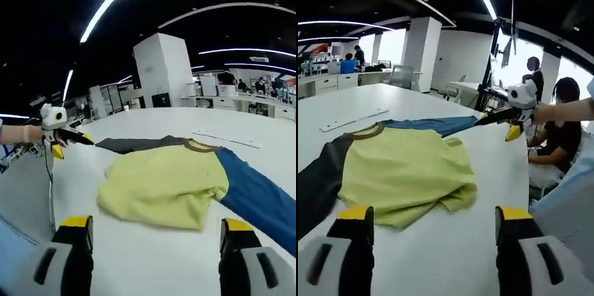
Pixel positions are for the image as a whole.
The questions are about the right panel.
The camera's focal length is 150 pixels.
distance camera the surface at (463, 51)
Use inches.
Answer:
Approximately 167.0 inches
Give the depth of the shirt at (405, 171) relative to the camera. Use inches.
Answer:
Approximately 10.3 inches
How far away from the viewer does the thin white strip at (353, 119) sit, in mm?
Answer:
Approximately 429 millimeters
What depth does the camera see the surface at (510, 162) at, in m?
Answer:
Approximately 0.409 meters
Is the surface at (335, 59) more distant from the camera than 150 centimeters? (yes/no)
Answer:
Yes
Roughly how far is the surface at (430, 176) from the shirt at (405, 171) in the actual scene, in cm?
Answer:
Approximately 5.0 centimeters
